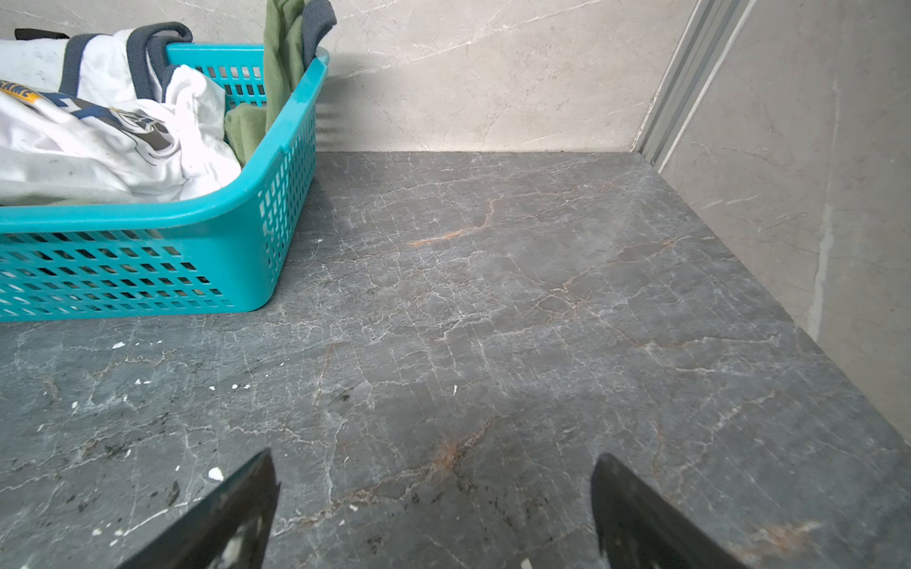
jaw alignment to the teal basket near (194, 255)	Left: 5.2 inches, up: 0.9 inches
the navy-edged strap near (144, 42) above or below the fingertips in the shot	Above
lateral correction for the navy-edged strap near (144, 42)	Left: 10.2 inches
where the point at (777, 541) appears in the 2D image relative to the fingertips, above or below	Below
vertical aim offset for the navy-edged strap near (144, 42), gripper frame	Up: 5.6 inches
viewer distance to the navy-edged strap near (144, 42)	11.3 inches
